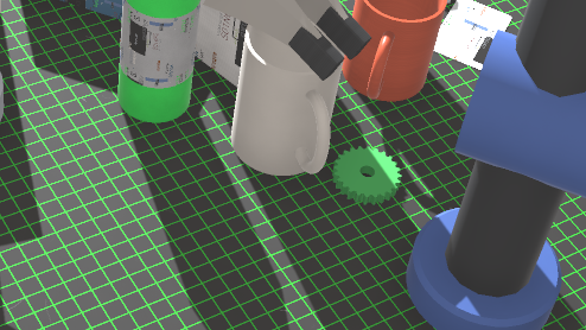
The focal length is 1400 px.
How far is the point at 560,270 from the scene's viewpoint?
1061mm

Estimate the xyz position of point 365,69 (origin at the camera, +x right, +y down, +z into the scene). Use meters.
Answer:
(0.062, -0.081, 1.188)

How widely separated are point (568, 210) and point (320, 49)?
0.387 metres

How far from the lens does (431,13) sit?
120.1 centimetres

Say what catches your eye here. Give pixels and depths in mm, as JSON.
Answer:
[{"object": "card", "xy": [470, 32], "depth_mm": 1280}, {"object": "mug", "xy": [281, 108], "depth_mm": 1076}]

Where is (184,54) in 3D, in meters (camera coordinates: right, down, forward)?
(-0.086, -0.088, 1.109)

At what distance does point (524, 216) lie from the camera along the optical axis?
964 millimetres

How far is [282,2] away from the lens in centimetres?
83.9

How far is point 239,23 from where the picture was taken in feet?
3.759

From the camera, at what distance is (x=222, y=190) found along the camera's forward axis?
3.654 feet

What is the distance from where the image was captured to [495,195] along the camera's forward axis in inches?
37.79

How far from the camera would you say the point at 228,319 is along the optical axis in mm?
1030
